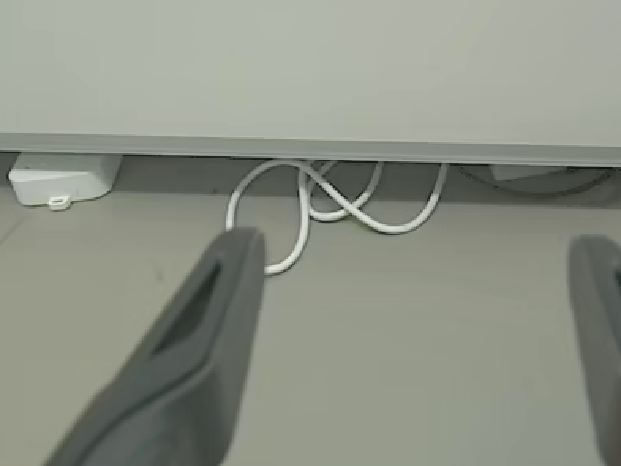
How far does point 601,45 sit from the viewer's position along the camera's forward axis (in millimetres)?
538

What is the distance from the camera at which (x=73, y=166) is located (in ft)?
2.579

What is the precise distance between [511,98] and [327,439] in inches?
11.40

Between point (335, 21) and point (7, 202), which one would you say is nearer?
point (335, 21)

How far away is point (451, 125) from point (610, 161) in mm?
133

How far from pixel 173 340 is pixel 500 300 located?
1.757 feet

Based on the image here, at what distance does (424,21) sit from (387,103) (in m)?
0.081

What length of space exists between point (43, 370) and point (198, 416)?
1.924 ft

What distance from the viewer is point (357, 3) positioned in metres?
0.572

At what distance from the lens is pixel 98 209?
2.558 feet

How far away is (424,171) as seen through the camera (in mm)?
733

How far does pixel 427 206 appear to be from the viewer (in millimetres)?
692

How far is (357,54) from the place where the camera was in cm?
60.0

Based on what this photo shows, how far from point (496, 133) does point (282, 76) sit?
18.0 centimetres

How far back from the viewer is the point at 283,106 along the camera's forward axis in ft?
2.145

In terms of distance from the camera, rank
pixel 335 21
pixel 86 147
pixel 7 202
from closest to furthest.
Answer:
pixel 335 21 < pixel 86 147 < pixel 7 202

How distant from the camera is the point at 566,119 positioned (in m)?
0.588

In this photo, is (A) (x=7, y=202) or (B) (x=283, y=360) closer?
(B) (x=283, y=360)

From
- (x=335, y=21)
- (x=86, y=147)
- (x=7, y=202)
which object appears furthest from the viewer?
(x=7, y=202)

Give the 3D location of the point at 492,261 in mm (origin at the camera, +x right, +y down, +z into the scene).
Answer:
(150, 24, 632)

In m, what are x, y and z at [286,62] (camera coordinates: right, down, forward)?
(-0.019, -0.136, 0.622)

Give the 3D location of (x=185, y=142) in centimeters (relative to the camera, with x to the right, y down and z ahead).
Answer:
(-11.0, -8.0, 70.8)

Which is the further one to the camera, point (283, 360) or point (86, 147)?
point (86, 147)
